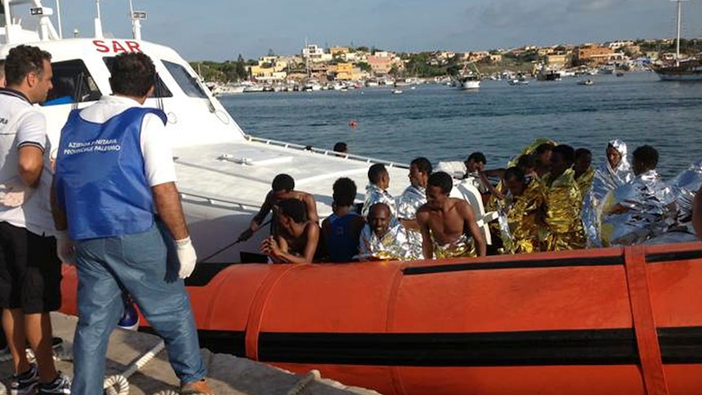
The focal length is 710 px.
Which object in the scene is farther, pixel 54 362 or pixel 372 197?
pixel 372 197

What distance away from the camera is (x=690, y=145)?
24672 mm

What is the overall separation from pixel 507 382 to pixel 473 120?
38.1 m

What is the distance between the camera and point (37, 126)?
322 centimetres

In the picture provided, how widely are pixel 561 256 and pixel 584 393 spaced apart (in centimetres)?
78

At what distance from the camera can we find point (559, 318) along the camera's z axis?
12.1 ft

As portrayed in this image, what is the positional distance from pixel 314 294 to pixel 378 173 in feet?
6.77

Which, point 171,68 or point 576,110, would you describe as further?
point 576,110

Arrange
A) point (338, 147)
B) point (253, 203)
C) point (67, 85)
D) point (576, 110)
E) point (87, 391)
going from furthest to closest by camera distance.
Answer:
point (576, 110), point (338, 147), point (67, 85), point (253, 203), point (87, 391)

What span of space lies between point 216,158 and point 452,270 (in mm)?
4696

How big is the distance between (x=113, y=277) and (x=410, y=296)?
5.65 ft

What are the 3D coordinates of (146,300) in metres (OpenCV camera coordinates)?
(-0.90, 0.45, 3.10)

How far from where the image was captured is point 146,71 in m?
3.06

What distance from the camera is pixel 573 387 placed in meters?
3.69

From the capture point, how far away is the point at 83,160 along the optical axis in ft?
9.64

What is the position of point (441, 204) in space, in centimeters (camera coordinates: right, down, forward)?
(67, 5, 518)

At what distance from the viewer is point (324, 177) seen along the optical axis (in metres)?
7.49

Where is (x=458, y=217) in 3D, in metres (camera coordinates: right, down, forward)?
(0.79, 0.15, 5.19)

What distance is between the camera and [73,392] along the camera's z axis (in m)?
3.08

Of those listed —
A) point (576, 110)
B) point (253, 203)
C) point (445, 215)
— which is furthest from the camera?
point (576, 110)

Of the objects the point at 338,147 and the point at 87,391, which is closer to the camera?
the point at 87,391

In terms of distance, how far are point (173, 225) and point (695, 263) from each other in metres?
2.59

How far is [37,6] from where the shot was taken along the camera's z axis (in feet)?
31.4
